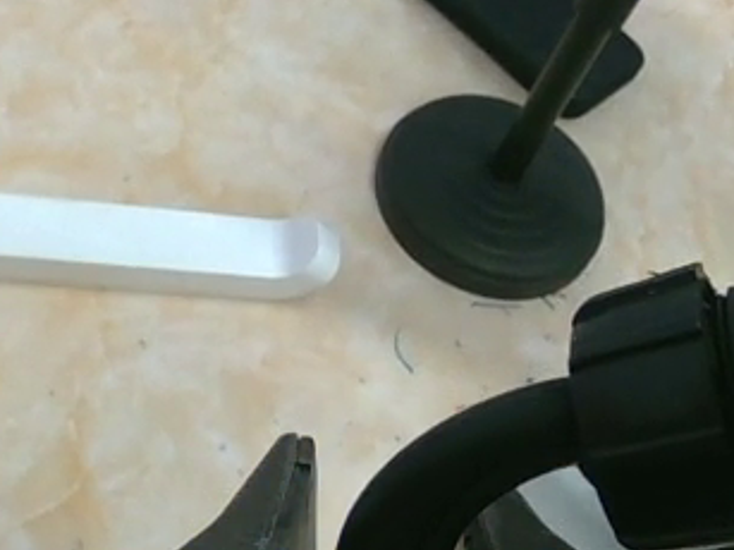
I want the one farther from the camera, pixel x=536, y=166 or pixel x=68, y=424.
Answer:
Pixel x=536, y=166, it's more distant.
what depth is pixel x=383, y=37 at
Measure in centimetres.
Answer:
It's 54.5 cm away.
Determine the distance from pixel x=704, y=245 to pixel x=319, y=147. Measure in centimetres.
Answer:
My estimate is 20.0 cm.
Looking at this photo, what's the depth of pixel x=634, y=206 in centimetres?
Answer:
Around 52.4 cm.
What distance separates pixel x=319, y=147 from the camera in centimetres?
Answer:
Approximately 49.4 cm.
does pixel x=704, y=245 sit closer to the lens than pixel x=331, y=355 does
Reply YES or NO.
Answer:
NO
